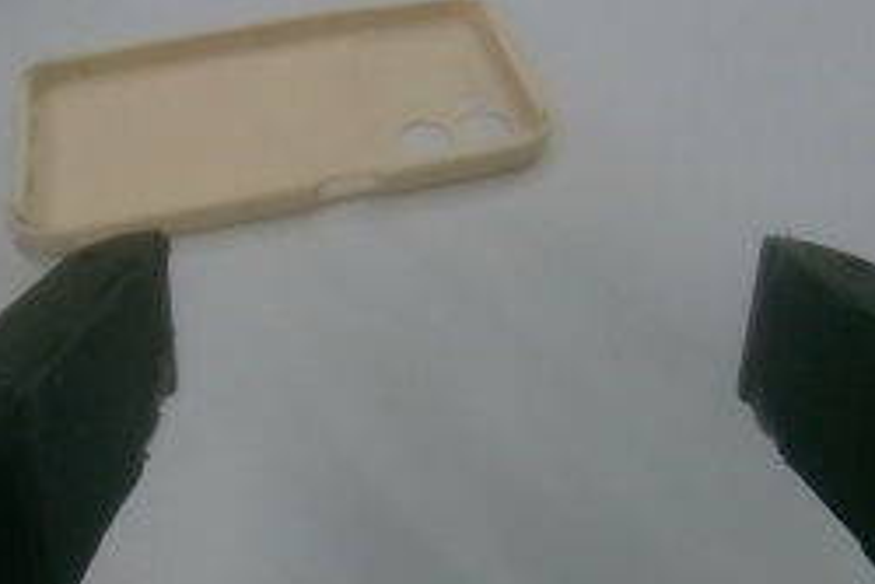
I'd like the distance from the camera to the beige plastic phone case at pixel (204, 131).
The beige plastic phone case at pixel (204, 131) has a depth from the camera of 10.0in.
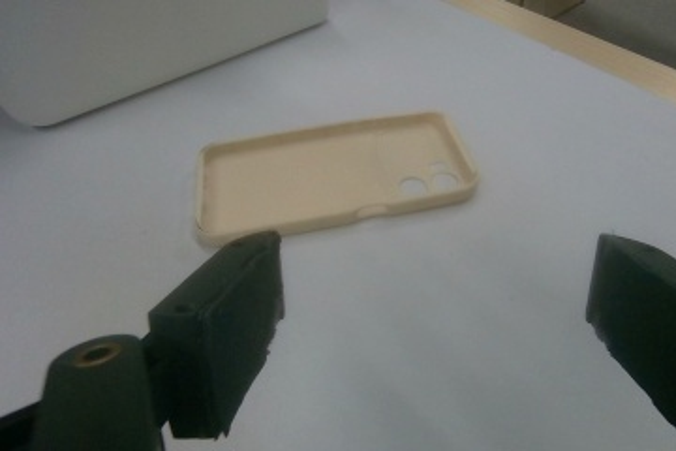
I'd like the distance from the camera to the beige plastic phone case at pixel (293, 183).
The beige plastic phone case at pixel (293, 183) has a depth from the camera of 10.1in.
